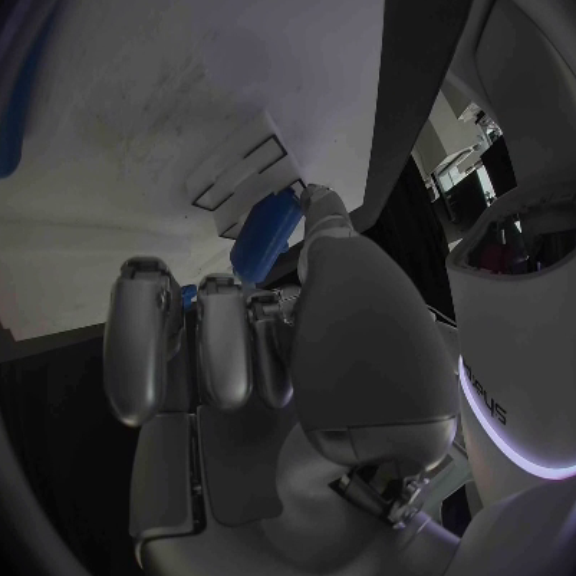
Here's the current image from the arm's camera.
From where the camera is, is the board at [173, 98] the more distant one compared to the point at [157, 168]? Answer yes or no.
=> no
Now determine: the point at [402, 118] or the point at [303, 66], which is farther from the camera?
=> point at [402, 118]
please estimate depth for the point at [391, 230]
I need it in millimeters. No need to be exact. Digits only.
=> 1142
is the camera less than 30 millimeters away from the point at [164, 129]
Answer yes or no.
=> no
